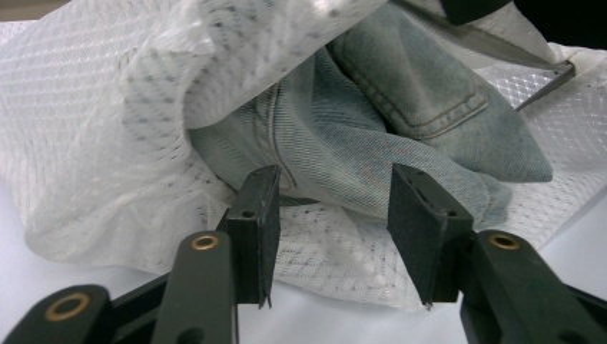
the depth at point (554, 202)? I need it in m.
Close to 0.196 metres.
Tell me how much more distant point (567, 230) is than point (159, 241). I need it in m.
0.074 metres behind.
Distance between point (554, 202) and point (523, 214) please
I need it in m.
The distance is about 0.026 metres.
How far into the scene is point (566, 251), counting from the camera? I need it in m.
Depth: 0.176 metres.
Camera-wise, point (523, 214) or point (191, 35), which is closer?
Point (191, 35), by the look of it.
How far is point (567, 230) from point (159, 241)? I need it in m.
Best guess: 0.225 metres.
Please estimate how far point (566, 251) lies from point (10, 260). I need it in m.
Straight line: 0.297 metres.
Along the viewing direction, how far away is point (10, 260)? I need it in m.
Maybe 0.154 metres.
